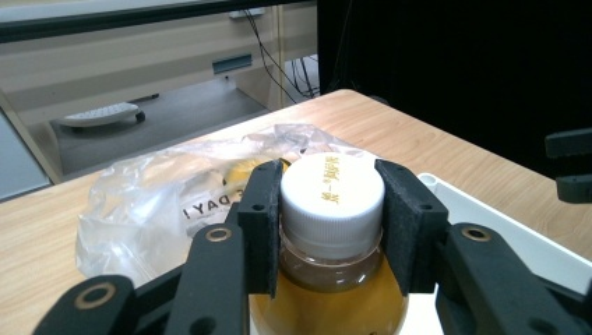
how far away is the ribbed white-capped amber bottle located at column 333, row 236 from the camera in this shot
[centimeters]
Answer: 7.2 cm
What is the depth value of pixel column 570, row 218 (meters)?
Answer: 0.371 m
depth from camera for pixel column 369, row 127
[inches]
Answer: 21.8 in
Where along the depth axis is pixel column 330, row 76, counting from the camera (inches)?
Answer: 61.7 in
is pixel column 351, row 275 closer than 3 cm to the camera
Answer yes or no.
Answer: no
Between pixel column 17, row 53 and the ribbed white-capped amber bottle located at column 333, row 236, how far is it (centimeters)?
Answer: 144.4 cm
